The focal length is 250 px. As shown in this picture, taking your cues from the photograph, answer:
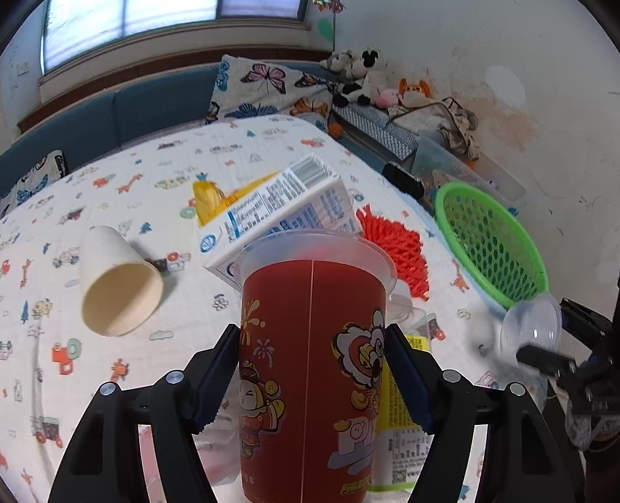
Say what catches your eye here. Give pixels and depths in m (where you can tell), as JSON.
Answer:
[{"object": "butterfly pillow", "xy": [267, 85], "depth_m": 0.923}, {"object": "yellow label", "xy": [396, 413], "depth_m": 0.110}, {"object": "red printed cup", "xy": [311, 353], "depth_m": 0.082}, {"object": "basket", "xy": [490, 239], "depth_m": 0.431}, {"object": "red foam net", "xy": [392, 247]}]

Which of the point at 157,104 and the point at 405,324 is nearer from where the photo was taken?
the point at 405,324

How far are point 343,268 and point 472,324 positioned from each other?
209mm

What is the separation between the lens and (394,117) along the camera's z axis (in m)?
0.95

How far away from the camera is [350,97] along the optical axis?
1.09 meters

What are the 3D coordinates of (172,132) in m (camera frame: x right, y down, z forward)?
(-0.633, -0.560, 0.930)

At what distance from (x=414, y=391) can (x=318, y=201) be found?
0.12 meters

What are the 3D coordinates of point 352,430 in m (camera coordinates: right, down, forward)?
(0.015, 0.063, 0.071)

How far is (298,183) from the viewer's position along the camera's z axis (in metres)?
0.16

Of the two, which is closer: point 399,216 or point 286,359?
point 286,359

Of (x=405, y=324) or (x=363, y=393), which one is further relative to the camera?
(x=405, y=324)

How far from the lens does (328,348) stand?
0.08 meters

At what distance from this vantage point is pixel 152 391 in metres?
0.06

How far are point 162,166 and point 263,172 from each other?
166 mm

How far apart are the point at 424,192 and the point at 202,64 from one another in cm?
128.1

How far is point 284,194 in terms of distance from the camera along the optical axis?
0.16 metres

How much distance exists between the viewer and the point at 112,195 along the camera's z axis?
27.0 cm

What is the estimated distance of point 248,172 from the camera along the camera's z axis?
330 millimetres
